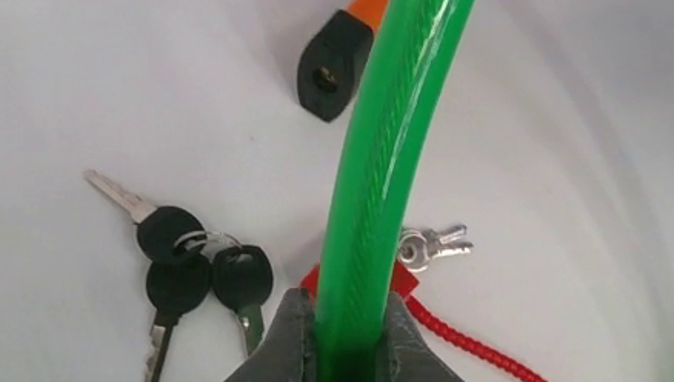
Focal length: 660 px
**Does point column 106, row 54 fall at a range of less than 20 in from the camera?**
yep

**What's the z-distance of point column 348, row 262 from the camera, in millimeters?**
It's about 104 mm away.

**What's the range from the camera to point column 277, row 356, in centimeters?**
About 10.3 cm from the camera.

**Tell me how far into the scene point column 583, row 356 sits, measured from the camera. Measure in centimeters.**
The camera is 25.4 cm from point column 583, row 356.

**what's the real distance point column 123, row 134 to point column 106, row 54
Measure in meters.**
Close to 0.037 m.

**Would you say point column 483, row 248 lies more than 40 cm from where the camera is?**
nope

